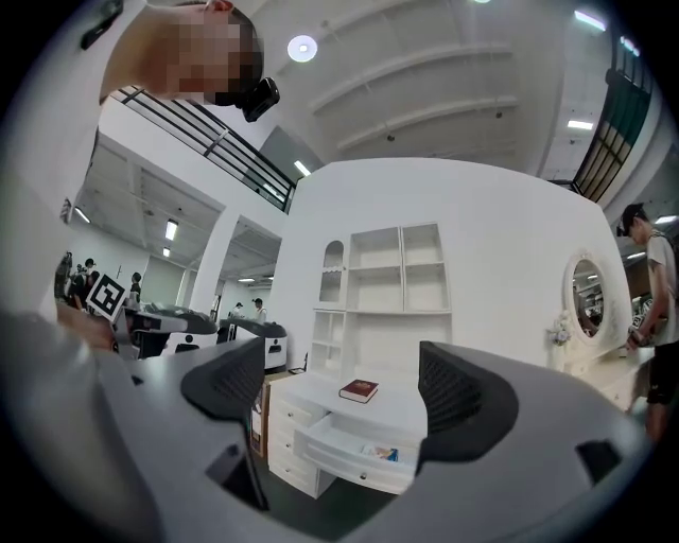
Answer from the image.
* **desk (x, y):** (399, 403)
